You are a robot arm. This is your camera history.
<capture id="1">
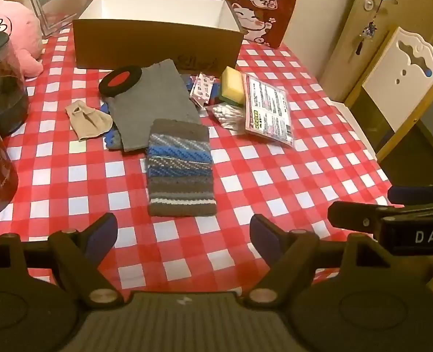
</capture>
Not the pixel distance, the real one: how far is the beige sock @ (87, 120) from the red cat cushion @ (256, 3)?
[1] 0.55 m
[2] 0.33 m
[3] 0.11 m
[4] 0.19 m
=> 1
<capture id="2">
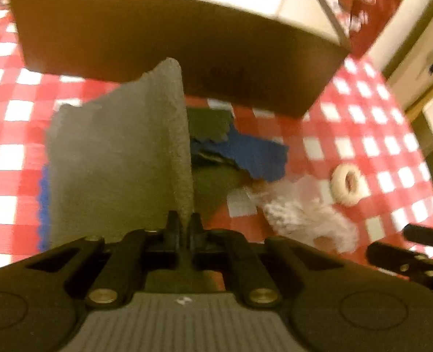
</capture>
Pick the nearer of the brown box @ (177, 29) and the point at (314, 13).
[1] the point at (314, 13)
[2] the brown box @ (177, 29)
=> 2
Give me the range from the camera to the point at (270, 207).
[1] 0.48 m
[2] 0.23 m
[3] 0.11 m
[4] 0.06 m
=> 2
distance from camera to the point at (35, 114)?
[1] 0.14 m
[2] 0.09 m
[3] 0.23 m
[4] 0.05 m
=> 3
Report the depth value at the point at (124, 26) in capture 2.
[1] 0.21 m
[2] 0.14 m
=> 1
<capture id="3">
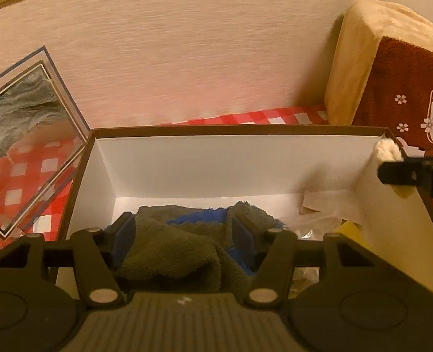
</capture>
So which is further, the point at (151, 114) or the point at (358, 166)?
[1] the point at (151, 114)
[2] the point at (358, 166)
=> 1
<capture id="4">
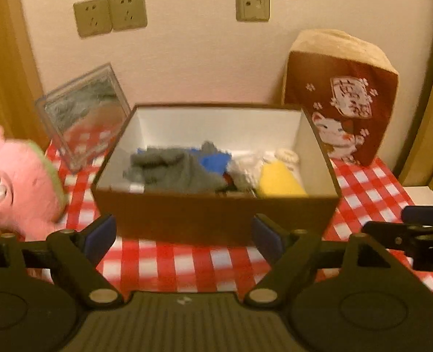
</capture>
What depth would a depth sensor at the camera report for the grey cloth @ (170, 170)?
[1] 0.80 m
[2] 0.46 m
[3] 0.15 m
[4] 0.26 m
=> 2
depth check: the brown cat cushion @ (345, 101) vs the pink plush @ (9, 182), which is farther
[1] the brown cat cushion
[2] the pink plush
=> 1
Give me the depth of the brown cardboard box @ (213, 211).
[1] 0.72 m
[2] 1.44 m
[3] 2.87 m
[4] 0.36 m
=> 4
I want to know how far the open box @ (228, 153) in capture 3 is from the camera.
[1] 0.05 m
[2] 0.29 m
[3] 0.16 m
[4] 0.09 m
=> 2
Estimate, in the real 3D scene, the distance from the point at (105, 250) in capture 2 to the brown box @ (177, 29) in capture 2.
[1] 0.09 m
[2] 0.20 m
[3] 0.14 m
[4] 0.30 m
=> 2
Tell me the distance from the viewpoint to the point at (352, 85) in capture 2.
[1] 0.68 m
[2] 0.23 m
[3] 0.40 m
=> 3
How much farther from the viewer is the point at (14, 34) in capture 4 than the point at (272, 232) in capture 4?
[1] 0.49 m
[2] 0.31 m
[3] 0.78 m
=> 2
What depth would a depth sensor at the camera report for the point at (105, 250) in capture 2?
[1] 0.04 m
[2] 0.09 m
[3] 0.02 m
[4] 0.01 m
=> 2
